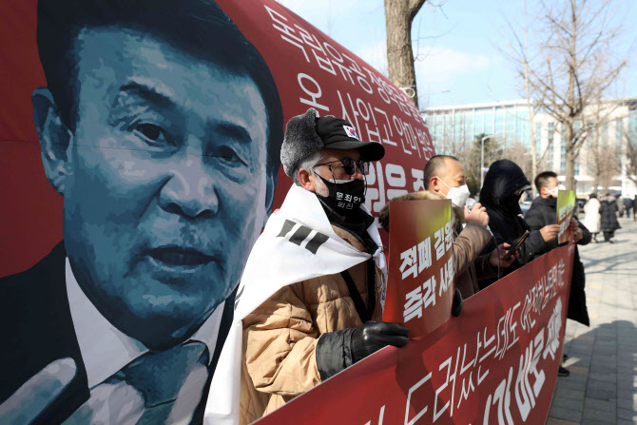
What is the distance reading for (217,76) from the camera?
2.17m

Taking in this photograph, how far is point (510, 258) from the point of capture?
301 cm

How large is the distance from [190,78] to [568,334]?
5785 mm

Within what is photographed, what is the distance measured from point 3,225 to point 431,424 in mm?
1414

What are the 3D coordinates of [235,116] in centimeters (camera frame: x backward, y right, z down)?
(-227, -39, -45)

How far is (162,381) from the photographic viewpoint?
1863mm

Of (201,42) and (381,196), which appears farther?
(381,196)

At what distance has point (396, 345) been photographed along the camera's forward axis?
131cm

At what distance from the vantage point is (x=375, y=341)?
128 centimetres

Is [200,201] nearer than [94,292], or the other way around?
[94,292]

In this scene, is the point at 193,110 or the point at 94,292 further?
the point at 193,110

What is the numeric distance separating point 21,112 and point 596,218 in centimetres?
1560

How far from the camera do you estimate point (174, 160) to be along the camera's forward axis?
6.30ft

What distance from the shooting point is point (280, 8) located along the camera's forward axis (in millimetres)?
3207

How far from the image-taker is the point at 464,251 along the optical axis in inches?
95.4

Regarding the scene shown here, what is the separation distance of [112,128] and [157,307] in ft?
2.24

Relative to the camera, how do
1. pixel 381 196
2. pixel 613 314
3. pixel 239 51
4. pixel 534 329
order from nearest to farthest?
pixel 239 51, pixel 534 329, pixel 381 196, pixel 613 314

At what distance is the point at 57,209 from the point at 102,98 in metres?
0.43

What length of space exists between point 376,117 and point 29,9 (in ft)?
9.57

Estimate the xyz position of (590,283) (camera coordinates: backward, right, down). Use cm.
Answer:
(-884, 503, 132)

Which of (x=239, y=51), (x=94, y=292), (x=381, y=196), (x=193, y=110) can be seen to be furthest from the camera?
(x=381, y=196)

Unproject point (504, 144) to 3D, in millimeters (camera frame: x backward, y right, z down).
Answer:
(-57281, 22221, -8070)

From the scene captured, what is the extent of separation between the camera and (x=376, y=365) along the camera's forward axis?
1282 mm
